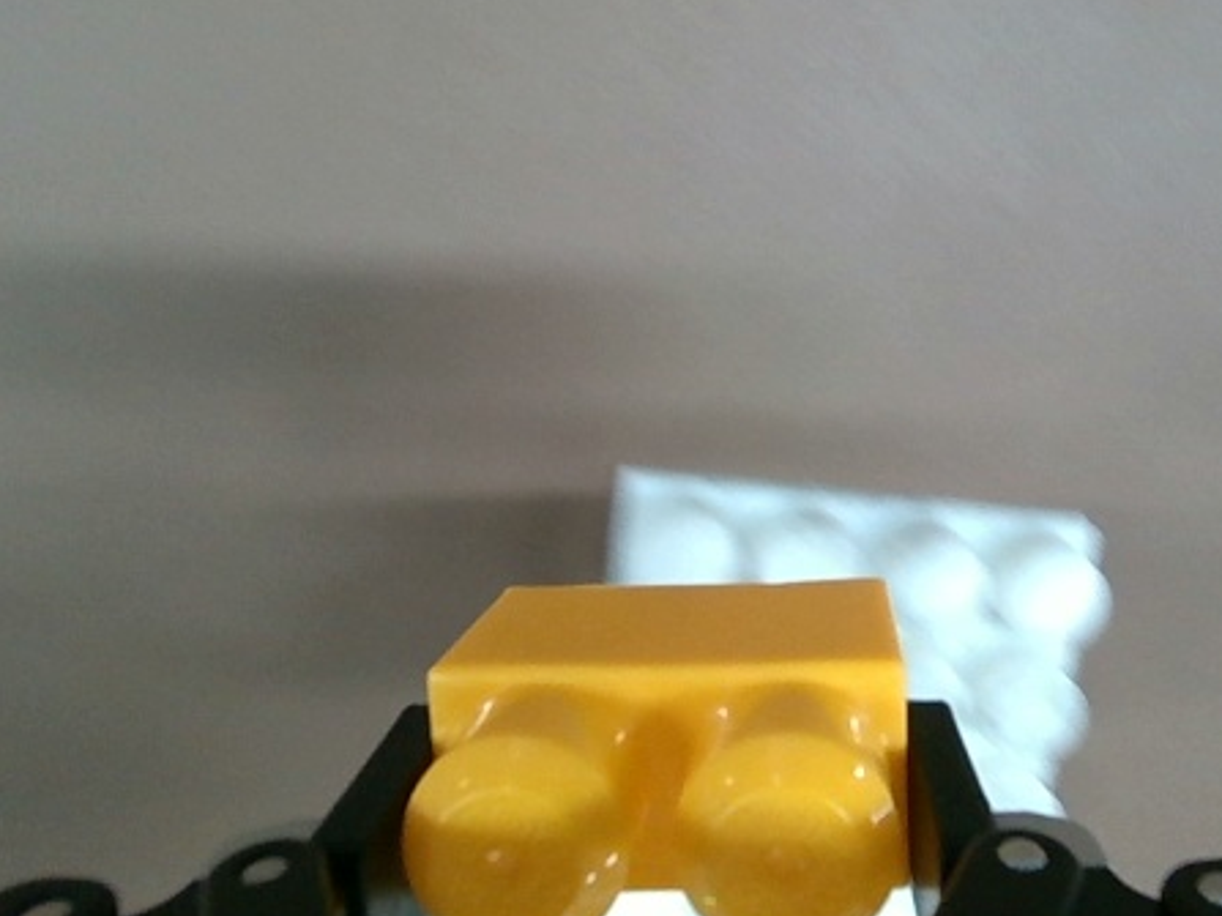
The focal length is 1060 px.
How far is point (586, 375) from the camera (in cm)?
27.1
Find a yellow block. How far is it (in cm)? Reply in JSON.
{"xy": [698, 742], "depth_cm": 13.3}
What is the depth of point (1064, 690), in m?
0.273
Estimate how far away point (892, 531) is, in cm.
27.6
